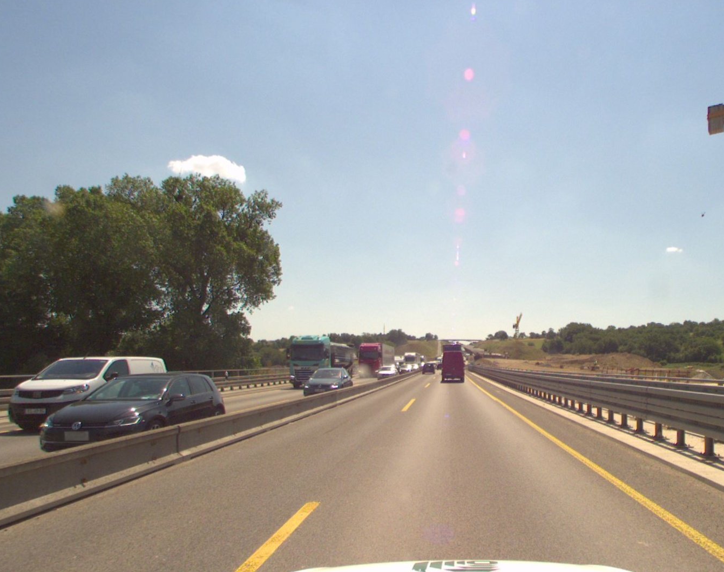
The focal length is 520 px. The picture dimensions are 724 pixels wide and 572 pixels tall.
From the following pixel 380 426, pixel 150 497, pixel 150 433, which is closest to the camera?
pixel 150 497

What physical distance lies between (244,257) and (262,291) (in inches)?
145

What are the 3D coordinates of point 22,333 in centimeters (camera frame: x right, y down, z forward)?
(-4534, 719, 8010)

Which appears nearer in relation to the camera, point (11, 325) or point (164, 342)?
point (164, 342)

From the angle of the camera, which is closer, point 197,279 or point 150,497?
point 150,497

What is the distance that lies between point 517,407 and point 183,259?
44598mm

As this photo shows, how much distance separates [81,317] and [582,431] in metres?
70.1

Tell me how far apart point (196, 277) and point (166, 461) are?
161 ft

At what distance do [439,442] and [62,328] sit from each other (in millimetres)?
76882

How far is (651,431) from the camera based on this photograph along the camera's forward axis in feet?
32.3

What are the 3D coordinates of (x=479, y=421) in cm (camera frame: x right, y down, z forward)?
(322, 360, 1355)

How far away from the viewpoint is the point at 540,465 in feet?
23.7

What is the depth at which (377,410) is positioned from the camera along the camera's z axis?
17828mm

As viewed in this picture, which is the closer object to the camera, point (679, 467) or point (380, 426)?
point (679, 467)

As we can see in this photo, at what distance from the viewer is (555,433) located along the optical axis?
10.7 meters

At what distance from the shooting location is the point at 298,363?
36.9 m

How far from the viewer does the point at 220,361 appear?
53342 millimetres

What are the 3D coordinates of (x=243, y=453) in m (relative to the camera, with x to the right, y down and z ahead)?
(-2.06, 2.96, 9.49)

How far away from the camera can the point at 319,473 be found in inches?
292

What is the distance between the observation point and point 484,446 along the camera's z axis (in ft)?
30.3

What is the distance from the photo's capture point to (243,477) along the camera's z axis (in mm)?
7335

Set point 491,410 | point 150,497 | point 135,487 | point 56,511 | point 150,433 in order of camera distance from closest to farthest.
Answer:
point 56,511, point 150,497, point 135,487, point 150,433, point 491,410

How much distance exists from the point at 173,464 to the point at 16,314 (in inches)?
3295
